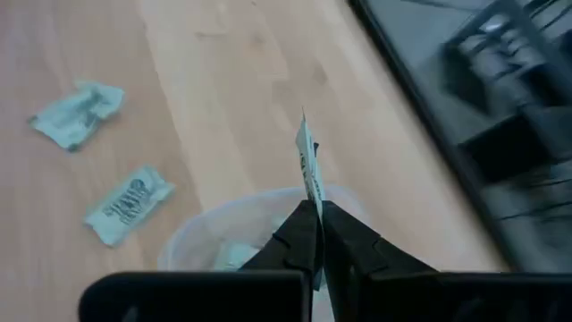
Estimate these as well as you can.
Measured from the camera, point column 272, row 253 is 65mm away.
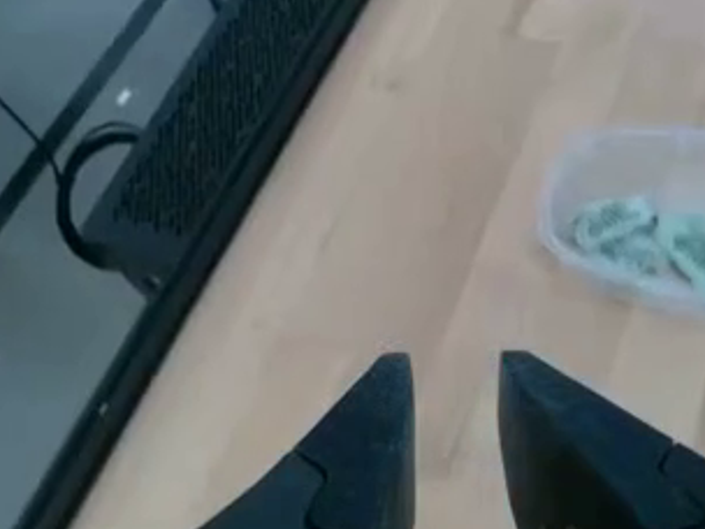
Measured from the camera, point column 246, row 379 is 452mm away.
